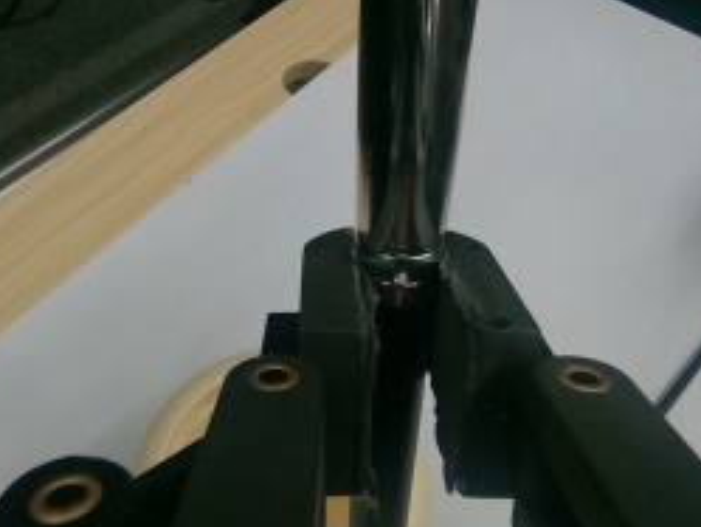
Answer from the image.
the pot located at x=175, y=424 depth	20.9 cm.
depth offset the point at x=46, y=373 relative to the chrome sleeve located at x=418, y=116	23.2 cm.
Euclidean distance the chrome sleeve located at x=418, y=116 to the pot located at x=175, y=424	16.2 cm.
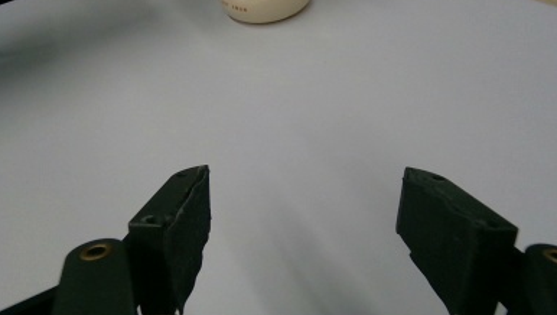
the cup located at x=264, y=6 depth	30.7 cm.
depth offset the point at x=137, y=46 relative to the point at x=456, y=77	8.8 cm.
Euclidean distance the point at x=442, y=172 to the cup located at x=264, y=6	22.4 cm.
